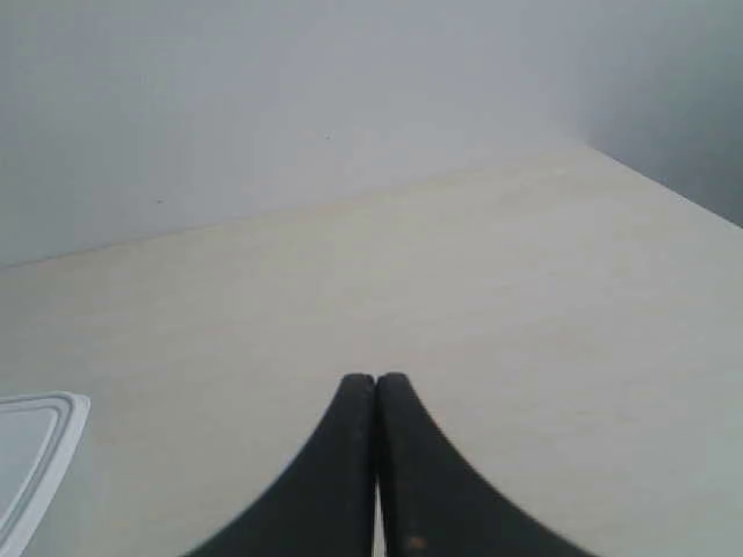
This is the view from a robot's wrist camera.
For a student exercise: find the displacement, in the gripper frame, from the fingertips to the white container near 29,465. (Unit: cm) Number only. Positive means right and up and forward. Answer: [-20.9, -17.2, 19.0]
